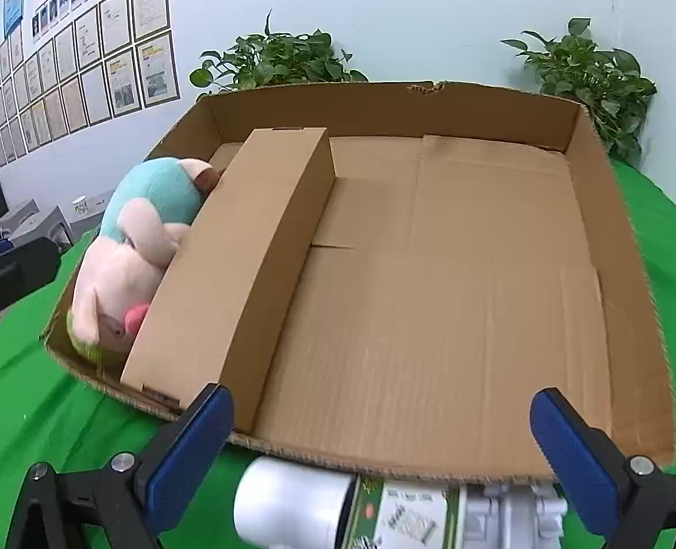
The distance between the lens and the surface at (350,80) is 104 centimeters.
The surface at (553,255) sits 27 centimeters from the camera.
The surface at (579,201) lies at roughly 29 centimeters from the camera.
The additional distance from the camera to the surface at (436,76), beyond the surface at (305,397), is 74 centimeters.
